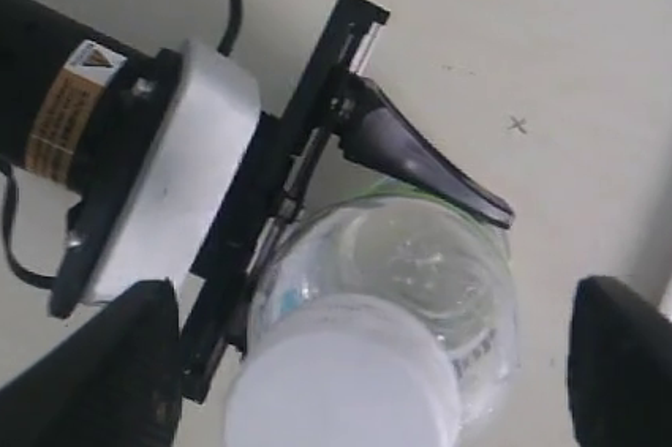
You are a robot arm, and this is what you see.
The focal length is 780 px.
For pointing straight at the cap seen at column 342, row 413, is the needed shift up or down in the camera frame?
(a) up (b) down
b

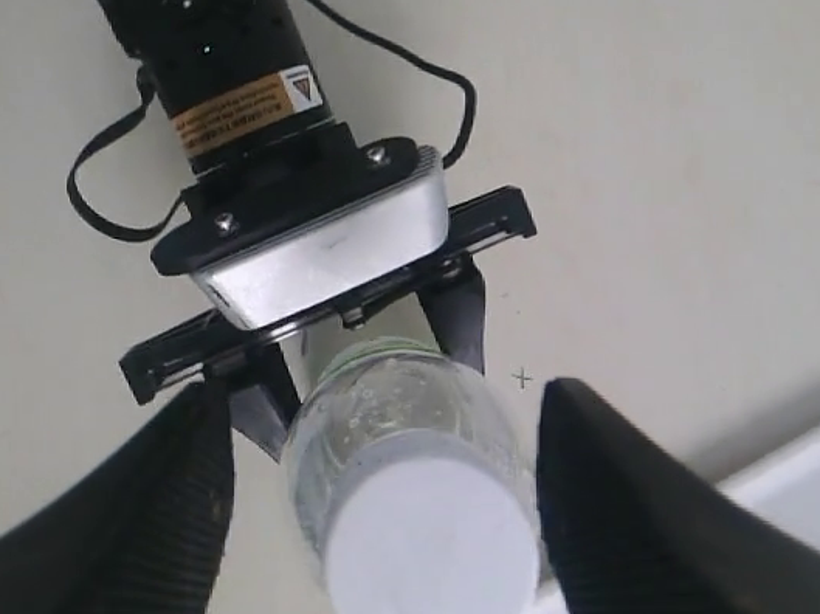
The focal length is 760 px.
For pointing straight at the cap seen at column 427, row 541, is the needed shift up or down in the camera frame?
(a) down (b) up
a

